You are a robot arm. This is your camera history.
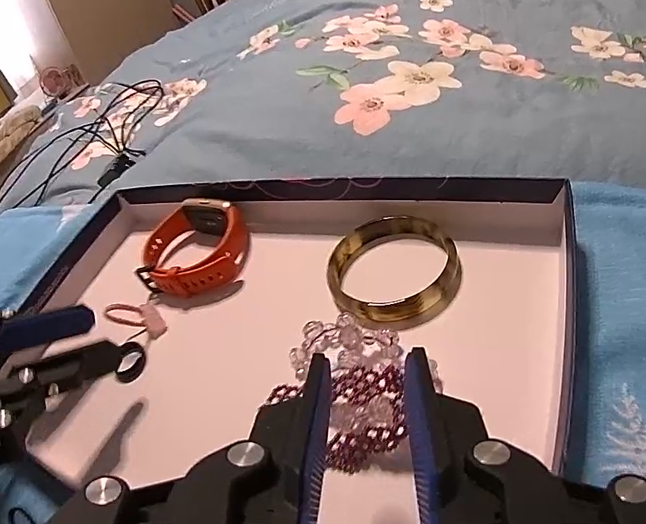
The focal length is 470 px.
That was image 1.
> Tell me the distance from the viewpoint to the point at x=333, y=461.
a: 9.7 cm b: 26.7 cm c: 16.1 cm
c
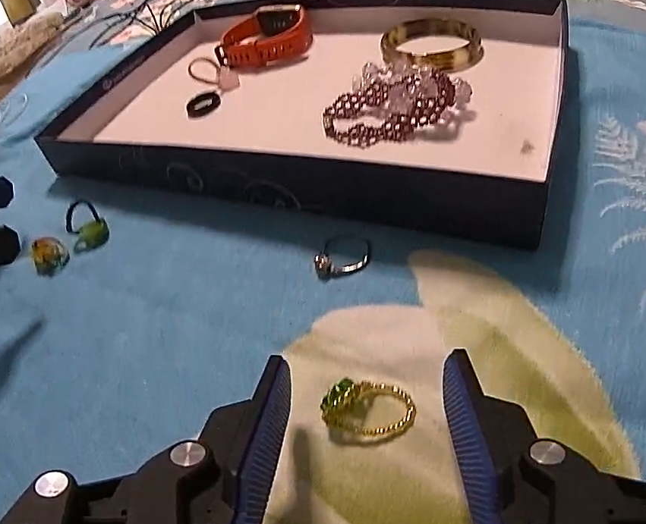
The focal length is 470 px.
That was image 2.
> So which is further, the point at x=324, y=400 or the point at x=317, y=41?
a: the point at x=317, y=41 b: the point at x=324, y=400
a
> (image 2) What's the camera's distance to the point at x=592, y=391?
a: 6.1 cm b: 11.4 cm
b
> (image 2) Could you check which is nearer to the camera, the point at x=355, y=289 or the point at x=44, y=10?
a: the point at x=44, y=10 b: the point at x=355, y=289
b
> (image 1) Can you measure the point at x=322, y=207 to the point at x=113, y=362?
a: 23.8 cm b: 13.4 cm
b
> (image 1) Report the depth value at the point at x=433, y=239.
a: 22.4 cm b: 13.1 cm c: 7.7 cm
a
